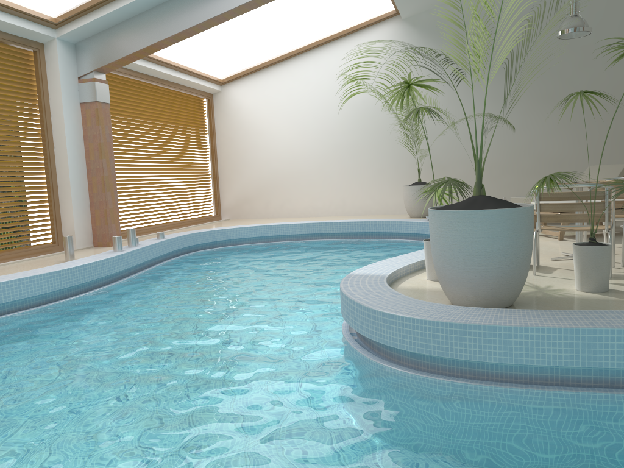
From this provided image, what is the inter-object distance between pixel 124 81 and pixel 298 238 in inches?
171

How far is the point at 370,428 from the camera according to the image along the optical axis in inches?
96.5

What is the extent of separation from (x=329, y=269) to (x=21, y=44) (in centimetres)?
521

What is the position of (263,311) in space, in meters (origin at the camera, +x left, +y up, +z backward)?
(0.43, -0.68, -4.74)

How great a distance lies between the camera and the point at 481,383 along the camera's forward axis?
113 inches

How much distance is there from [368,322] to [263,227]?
674 centimetres

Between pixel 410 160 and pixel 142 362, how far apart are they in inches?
361

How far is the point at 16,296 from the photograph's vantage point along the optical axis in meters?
5.15

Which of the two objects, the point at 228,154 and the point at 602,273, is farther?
the point at 228,154

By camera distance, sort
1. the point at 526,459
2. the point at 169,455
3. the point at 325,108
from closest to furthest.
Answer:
the point at 526,459, the point at 169,455, the point at 325,108

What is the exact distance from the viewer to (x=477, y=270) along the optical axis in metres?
3.28

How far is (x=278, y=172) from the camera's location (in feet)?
41.4

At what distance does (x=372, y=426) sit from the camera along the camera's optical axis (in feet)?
8.08

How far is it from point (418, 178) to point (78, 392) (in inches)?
343

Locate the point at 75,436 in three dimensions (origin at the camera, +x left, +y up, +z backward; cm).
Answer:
(110, -94, -252)

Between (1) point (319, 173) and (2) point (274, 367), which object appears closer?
(2) point (274, 367)

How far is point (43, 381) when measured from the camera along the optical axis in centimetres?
327

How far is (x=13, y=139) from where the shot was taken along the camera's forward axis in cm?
757

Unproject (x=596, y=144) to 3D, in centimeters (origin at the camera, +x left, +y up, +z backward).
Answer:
(-563, 177, -1071)

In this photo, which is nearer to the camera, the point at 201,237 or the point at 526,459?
the point at 526,459

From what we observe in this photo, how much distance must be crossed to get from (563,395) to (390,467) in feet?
3.66

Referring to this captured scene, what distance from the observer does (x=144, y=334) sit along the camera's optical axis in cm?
422

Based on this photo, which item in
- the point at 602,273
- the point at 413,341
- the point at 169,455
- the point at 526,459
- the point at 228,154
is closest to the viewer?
the point at 526,459
